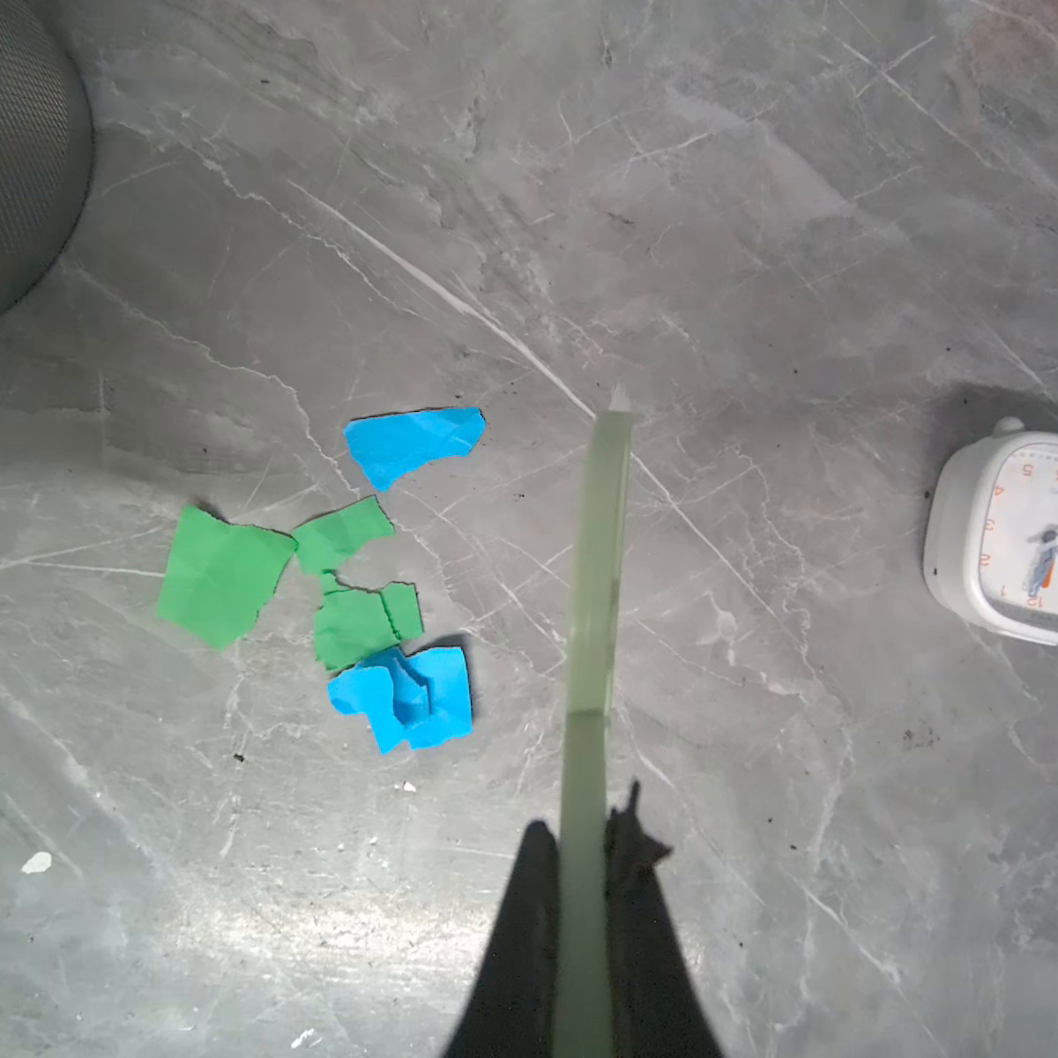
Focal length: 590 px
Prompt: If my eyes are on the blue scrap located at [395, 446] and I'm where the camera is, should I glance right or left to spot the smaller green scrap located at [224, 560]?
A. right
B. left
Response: B. left

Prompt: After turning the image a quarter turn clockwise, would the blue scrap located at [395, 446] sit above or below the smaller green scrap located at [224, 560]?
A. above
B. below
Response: B. below

